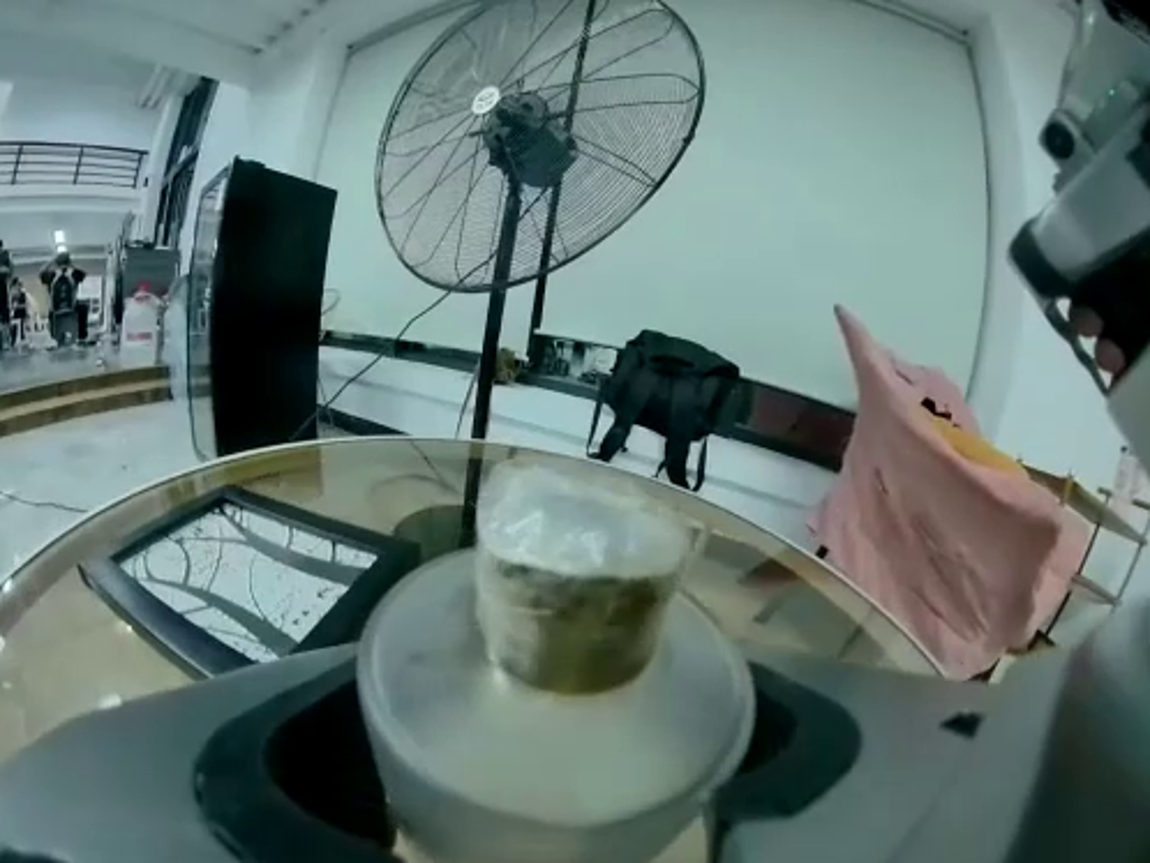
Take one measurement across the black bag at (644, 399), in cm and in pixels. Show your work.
True span ~ 45.2 cm
Edge pixels: (599, 385), (722, 425)
Apparent span = sqrt((722 - 599)**2 + (425 - 385)**2) = 129 px
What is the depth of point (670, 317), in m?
1.227
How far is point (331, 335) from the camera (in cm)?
204.1
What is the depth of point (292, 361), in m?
1.093
